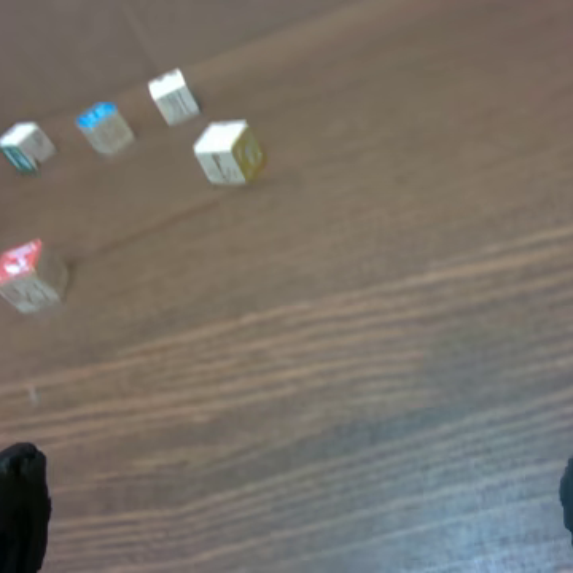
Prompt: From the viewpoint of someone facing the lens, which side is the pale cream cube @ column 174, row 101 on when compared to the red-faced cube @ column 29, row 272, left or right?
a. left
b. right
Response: a

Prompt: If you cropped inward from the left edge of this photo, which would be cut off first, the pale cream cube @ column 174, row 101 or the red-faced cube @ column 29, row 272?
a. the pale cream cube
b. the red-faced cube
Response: b

